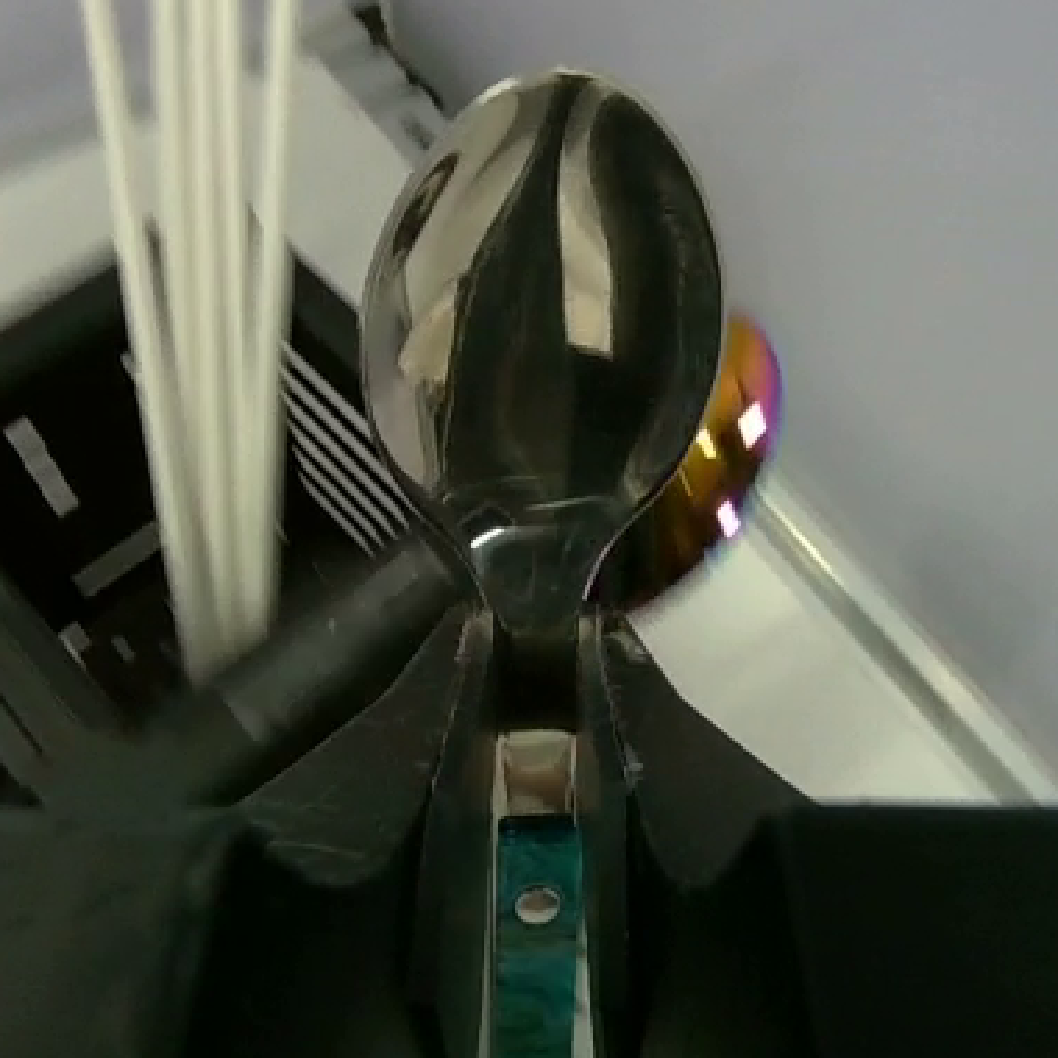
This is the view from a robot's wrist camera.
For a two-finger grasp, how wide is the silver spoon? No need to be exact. Approximately 4 cm.
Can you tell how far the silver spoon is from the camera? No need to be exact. Approximately 12 cm.
